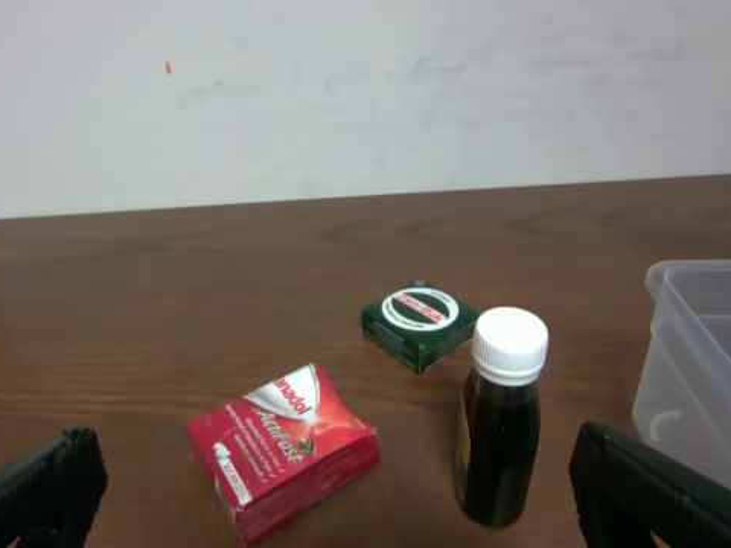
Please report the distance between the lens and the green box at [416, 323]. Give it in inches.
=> The green box at [416, 323] sits about 14.2 in away.
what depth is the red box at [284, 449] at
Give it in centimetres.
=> The camera is 25.6 cm from the red box at [284, 449].
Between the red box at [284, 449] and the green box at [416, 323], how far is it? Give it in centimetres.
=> Close to 14.2 cm.
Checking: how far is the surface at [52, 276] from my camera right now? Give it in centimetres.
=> Around 49.6 cm.
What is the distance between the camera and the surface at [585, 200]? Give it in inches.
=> The depth is 22.8 in.
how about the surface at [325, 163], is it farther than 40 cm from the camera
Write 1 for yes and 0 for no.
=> 1
